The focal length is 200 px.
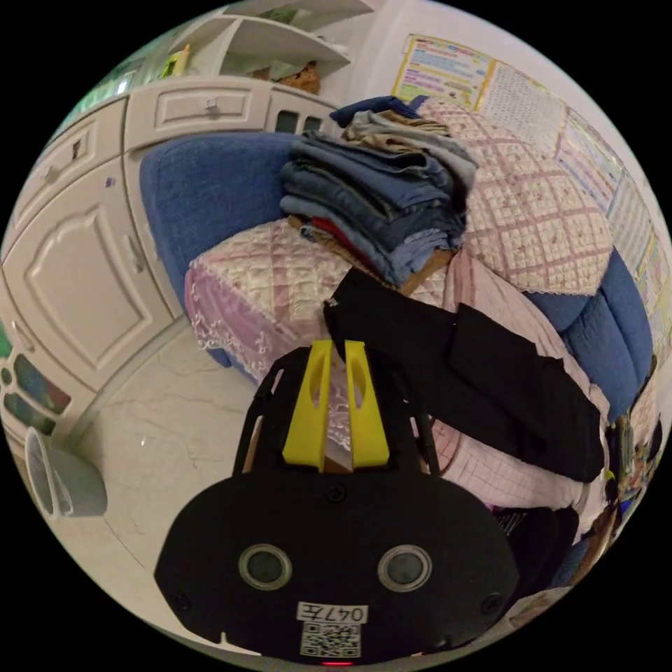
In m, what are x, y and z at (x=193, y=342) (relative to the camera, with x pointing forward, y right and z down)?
(1.070, -0.949, 0.002)

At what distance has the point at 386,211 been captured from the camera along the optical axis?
0.336 metres

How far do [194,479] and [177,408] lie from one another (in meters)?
0.404

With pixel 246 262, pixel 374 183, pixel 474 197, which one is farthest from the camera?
pixel 474 197

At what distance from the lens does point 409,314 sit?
1.343 feet

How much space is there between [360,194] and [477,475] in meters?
0.606

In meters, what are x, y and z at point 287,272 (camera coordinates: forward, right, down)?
(0.417, -0.118, -0.156)

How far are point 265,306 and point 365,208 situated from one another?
0.955 feet

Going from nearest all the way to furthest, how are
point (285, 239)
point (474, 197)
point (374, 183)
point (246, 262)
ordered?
point (374, 183), point (246, 262), point (285, 239), point (474, 197)

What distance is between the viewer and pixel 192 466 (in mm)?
721

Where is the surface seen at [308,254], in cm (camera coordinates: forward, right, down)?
(46.7, -8.0, -22.3)

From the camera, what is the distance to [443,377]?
0.344 metres

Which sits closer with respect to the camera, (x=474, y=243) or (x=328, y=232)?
(x=328, y=232)

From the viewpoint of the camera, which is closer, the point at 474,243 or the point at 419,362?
the point at 419,362

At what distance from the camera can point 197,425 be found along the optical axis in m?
0.836

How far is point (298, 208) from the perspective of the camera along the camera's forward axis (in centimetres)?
48.2

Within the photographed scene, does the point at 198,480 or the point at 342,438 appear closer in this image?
the point at 342,438

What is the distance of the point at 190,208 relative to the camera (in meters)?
0.309

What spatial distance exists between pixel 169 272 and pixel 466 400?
839 millimetres

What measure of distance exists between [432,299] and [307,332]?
14.02 inches

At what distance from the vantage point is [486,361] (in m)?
0.377

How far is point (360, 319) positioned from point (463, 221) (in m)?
0.599

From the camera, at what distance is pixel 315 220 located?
494mm
